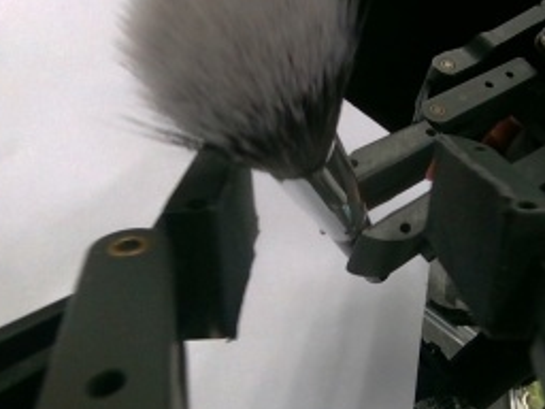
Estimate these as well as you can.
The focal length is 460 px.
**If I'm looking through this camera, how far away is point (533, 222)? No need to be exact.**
7 centimeters.

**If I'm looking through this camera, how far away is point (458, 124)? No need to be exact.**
14 centimeters.

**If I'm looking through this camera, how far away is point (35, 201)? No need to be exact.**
23 centimeters.

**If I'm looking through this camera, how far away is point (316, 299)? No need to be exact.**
29 centimeters.

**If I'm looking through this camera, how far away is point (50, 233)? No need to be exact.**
23 centimeters.

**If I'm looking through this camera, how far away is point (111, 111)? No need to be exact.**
31 centimeters.

